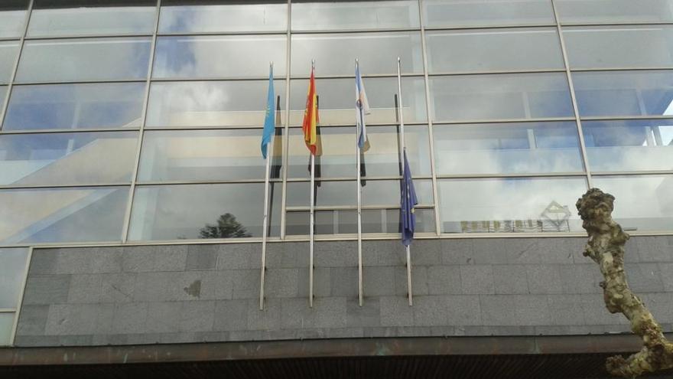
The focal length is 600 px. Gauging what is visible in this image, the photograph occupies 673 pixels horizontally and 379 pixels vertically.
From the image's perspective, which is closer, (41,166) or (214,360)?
(214,360)

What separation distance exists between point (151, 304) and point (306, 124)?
463 cm

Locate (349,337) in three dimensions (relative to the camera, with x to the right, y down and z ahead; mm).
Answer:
(228, 2666, 10797)

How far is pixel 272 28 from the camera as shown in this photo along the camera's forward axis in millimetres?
14414

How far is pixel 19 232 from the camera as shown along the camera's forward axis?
1228cm

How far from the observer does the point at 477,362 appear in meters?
10.9

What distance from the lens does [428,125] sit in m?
13.0

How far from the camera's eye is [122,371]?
438 inches

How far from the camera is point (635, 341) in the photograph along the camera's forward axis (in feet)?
34.5

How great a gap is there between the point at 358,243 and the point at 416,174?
2066 millimetres

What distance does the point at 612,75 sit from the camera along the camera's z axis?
13.4 metres

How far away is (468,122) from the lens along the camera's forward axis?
13.1 metres

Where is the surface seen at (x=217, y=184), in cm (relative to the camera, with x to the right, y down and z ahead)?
(-252, -11, 1266)

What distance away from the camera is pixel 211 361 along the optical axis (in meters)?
10.7

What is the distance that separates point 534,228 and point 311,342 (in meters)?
4.96

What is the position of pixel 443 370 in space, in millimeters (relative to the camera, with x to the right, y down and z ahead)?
(2023, 3437, 11336)

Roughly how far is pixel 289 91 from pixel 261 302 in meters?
4.95

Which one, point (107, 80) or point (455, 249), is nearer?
point (455, 249)

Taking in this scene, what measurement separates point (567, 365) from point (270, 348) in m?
5.49

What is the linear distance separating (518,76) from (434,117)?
2.25 meters

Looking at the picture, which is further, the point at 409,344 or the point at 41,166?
the point at 41,166
